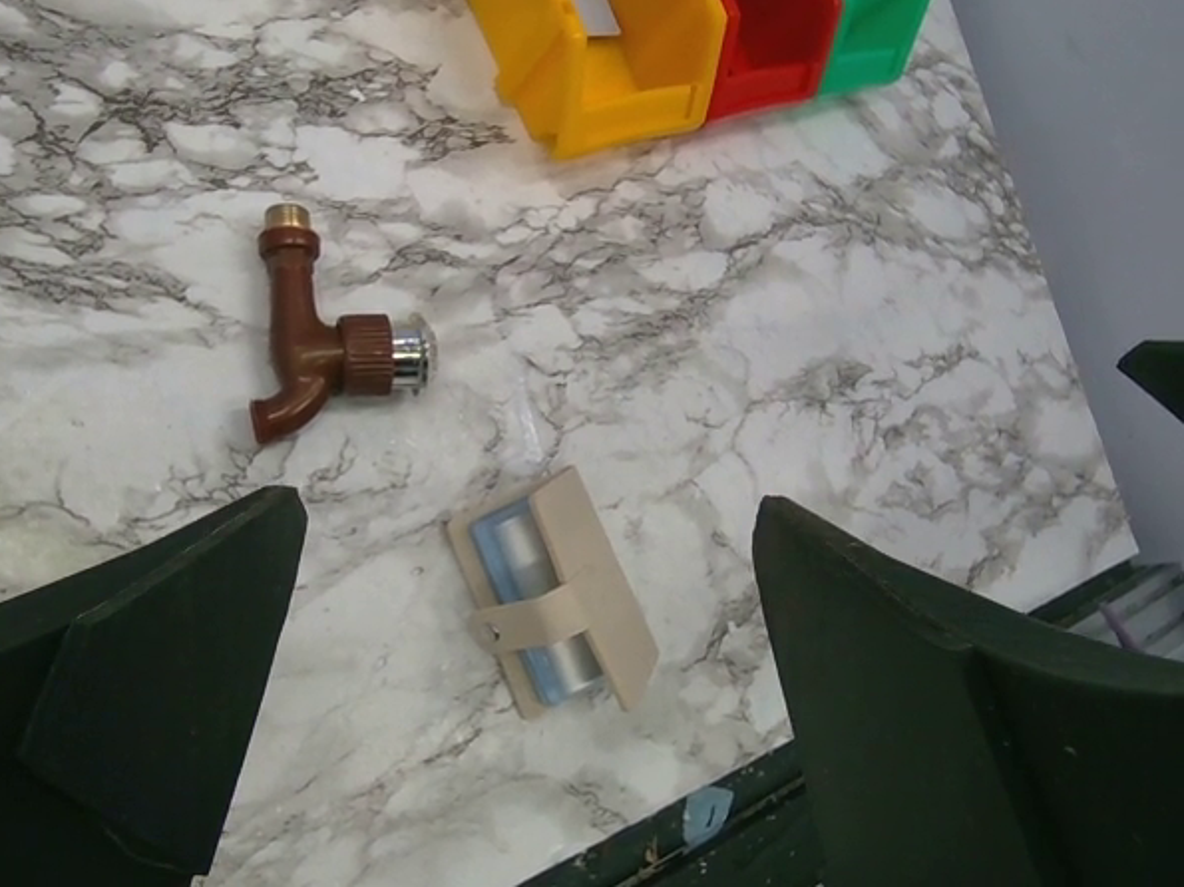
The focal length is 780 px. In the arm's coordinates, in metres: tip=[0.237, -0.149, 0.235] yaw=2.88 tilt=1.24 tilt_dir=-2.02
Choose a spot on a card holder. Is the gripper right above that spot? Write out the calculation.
Card holder: pixel (588, 591)
Spot straight below the gripper: (285, 603)
Offset right in the picture ≈ 0.118 m
Offset up in the picture ≈ 0.007 m
Picture right, in the arm's axes = (cos(yaw), sin(yaw)) = (cos(2.88), sin(2.88)) = (-0.966, 0.259)
Picture up, in the arm's axes = (-sin(yaw), cos(yaw)) = (-0.259, -0.966)
Move = offset right · picture right + offset up · picture up = 0.118 · (-0.966, 0.259) + 0.007 · (-0.259, -0.966) = (-0.116, 0.024) m
Goal = tip + move = (0.237, -0.149) + (-0.116, 0.024) = (0.121, -0.125) m
Length of the move = √((-0.116)² + 0.024²) = 0.118 m
Lined up (within 0.02 m)? 0.118 ≥ 0.02, so no
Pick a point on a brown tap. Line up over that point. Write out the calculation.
Brown tap: pixel (317, 351)
Spot straight below the gripper: (285, 603)
Offset right in the picture ≈ -0.003 m
Offset up in the picture ≈ 0.105 m
Picture right, in the arm's axes = (cos(yaw), sin(yaw)) = (cos(2.88), sin(2.88)) = (-0.966, 0.259)
Picture up, in the arm's axes = (-sin(yaw), cos(yaw)) = (-0.259, -0.966)
Move = offset right · picture right + offset up · picture up = -0.003 · (-0.966, 0.259) + 0.105 · (-0.259, -0.966) = (-0.024, -0.102) m
Goal = tip + move = (0.237, -0.149) + (-0.024, -0.102) = (0.213, -0.251) m
Length of the move = √((-0.024)² + (-0.102)²) = 0.105 m
Lined up before the move (within 0.02 m)? 0.105 ≥ 0.02, so no
